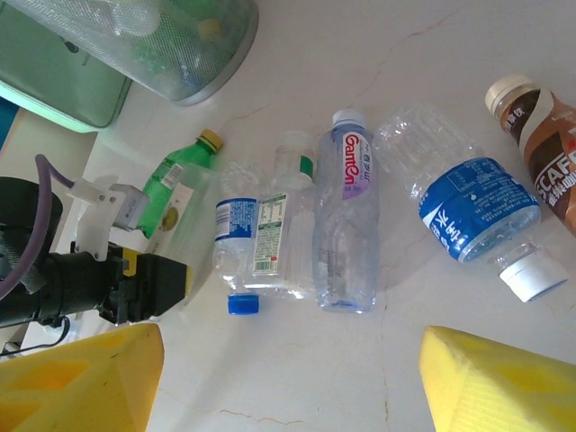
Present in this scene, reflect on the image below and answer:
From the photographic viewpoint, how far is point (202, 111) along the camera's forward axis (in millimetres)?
540

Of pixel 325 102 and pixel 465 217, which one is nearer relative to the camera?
pixel 465 217

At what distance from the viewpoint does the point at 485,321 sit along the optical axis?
0.25m

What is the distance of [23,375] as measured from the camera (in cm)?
6.6

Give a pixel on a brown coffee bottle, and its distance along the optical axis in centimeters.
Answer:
(545, 136), 22.5 centimeters

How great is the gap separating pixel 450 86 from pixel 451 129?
0.09 m

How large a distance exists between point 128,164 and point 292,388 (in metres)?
0.49

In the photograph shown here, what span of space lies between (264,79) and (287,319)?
320 millimetres

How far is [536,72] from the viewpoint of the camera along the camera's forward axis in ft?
0.93

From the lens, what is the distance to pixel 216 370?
37.1 cm

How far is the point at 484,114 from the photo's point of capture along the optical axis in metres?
0.30

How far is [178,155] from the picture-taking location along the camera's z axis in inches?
17.82

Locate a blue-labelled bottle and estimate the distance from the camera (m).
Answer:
(477, 211), 0.218 m

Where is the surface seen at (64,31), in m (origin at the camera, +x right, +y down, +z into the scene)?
(-0.275, -0.229, 0.433)

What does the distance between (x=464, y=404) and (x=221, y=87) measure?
53.2cm

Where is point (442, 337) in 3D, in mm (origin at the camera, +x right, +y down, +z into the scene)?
(37, 29, 82)

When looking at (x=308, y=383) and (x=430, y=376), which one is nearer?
(x=430, y=376)

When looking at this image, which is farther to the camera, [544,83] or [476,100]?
[476,100]

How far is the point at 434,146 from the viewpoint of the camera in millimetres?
253
